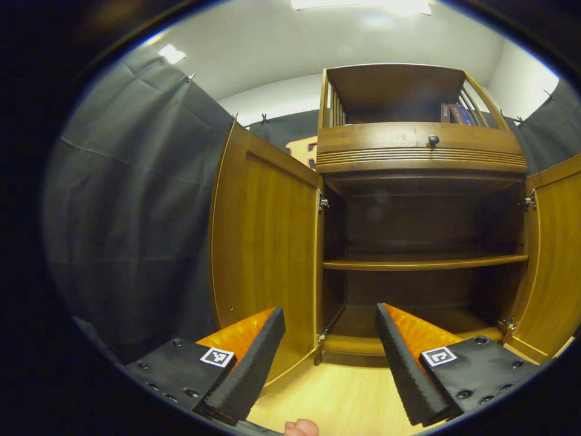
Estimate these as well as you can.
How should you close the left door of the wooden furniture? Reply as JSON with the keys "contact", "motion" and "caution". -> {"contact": "the outer face of the door, near its free edge", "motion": "push gently so it swings on its hinges towards the opening", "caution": "keep the gripper clear of the gap as the door shuts"}
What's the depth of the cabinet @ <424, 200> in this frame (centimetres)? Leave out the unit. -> 58.3
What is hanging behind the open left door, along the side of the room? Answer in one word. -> Curtain
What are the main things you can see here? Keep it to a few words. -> Wooden cabinet, dark curtains, gripper jaws, ceiling light
